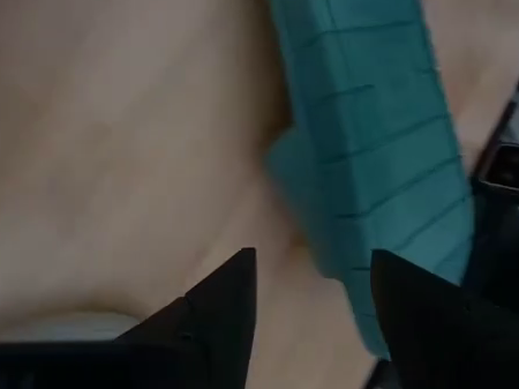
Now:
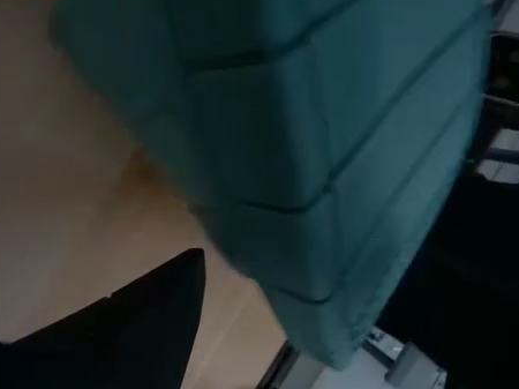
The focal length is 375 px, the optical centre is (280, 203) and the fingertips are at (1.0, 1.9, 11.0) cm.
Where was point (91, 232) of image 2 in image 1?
[274, 279]
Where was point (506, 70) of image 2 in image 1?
[508, 168]
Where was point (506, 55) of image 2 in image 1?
[509, 158]
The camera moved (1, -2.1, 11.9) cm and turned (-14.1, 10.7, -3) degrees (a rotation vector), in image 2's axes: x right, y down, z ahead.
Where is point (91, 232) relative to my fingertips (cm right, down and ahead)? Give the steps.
Same point in image 1: (274, 279)
Lens distortion: small
With the camera's turn undone = (274, 279) rotated by (14.1, -10.7, 3) degrees = (202, 184)
Disparity in x = 202 - 91 = 111 px
Pixels from centre = 202 - 280 = -78 px
Depth = (focal length · move right - pixels from centre · move ahead) / disparity = (375 · 1 - (-78) · 11.9) / 111 = (375 - (-928.2)) / 111 = 1303.2 / 111 = 11.7 cm
Right of the camera = (x - centre x) · depth / focal length = (91 - 280) · 11.7 / 375 = -5.9 cm
Down from the camera = (y - centre y) · depth / focal length = (232 - 203) · 11.7 / 375 = 0.9 cm
Offset = (right, down, depth) - fingertips = (-5.9, 0.9, 11.7) - (1.0, 1.9, 11.0) = (-6.9, -1.0, 0.7) cm
Is that point where the fingertips would close? no
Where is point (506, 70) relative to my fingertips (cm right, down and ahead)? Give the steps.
Same point in image 1: (508, 168)
Lens distortion: small
With the camera's turn undone = (508, 168) rotated by (14.1, -10.7, 3) degrees = (433, 88)
Disparity in x = 433 - 506 = -73 px
Pixels from centre = 433 - 280 = 153 px
Depth = (focal length · move right - pixels from centre · move ahead) / disparity = (375 · 1 - 153 · 11.9) / (-73) = (375 - 1820.7) / (-73) = -1445.7 / (-73) = 19.8 cm
Right of the camera = (x - centre x) · depth / focal length = (506 - 280) · 19.8 / 375 = 11.9 cm
Down from the camera = (y - centre y) · depth / focal length = (70 - 203) · 19.8 / 375 = -7.0 cm
Offset = (right, down, depth) - fingertips = (11.9, -7.0, 19.8) - (1.0, 1.9, 11.0) = (10.9, -8.9, 8.8) cm
Is that point where the fingertips would close? no
